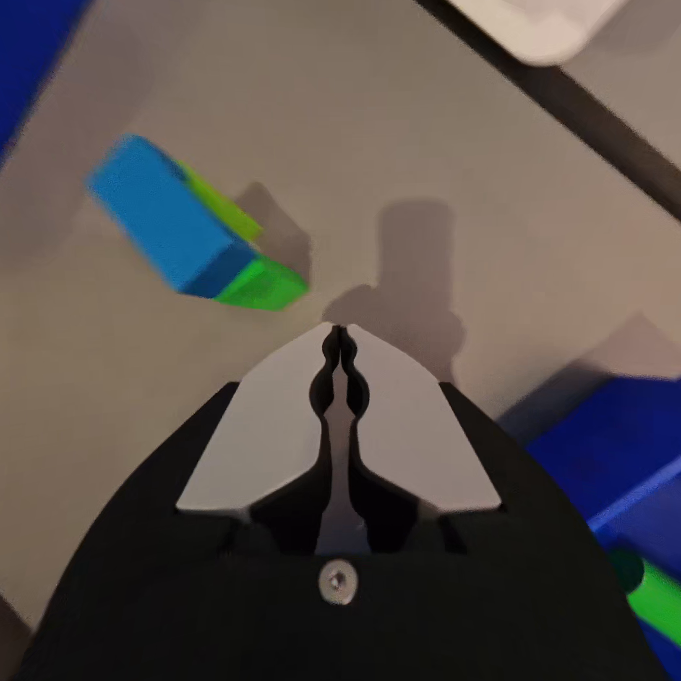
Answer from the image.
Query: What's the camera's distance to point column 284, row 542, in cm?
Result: 25.1
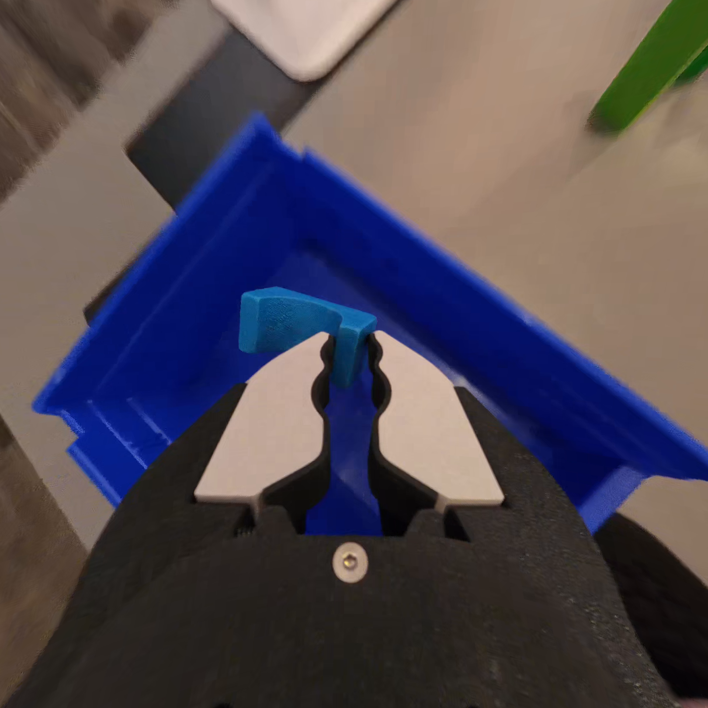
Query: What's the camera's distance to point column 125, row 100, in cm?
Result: 29.8
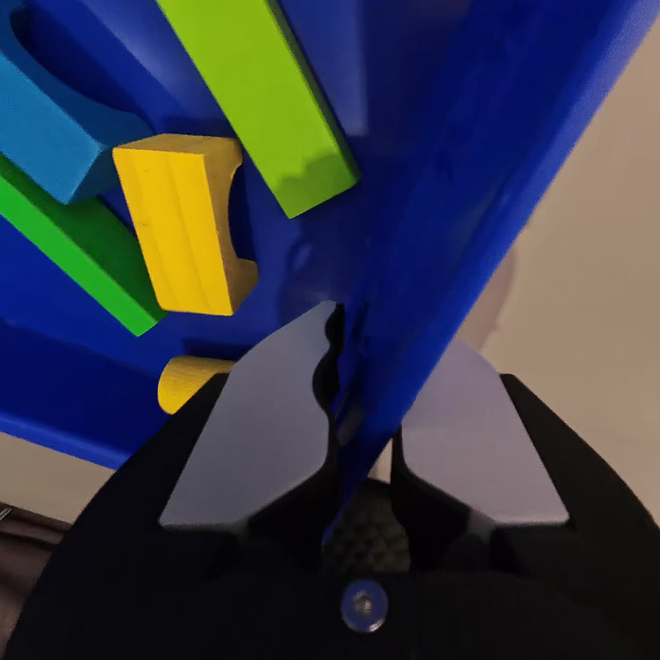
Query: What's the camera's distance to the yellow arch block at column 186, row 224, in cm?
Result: 14.0
